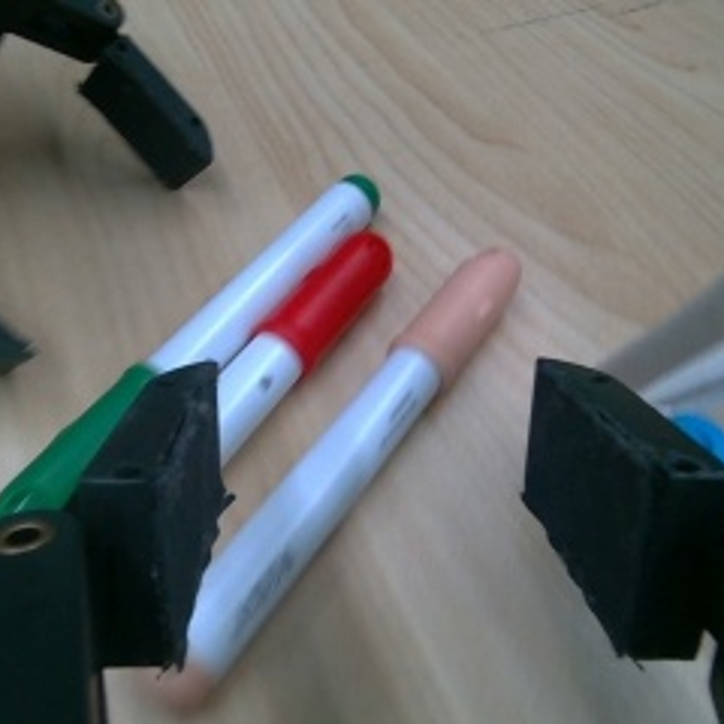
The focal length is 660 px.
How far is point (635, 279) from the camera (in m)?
0.190
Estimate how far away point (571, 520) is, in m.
0.087
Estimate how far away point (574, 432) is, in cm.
8.6
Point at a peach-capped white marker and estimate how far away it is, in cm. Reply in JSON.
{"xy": [276, 544], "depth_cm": 12.7}
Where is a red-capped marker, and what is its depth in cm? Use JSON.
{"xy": [297, 333], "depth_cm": 15.4}
